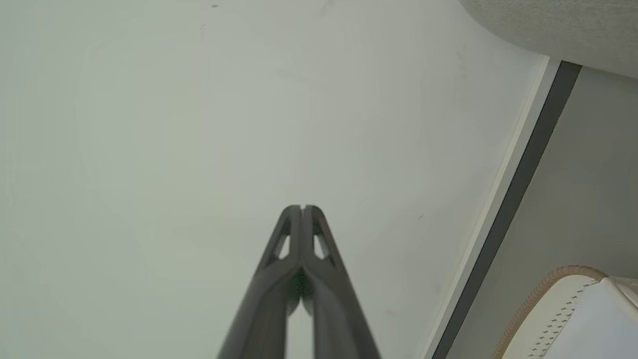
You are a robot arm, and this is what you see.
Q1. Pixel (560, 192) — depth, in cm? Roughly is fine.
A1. ~59cm.

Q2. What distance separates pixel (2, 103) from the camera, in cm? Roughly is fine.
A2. ~49cm.

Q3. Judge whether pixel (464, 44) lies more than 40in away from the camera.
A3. No.

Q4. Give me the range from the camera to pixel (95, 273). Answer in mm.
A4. ~656mm.

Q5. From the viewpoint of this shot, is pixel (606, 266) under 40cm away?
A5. No.

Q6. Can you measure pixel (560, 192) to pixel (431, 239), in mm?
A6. ~246mm.

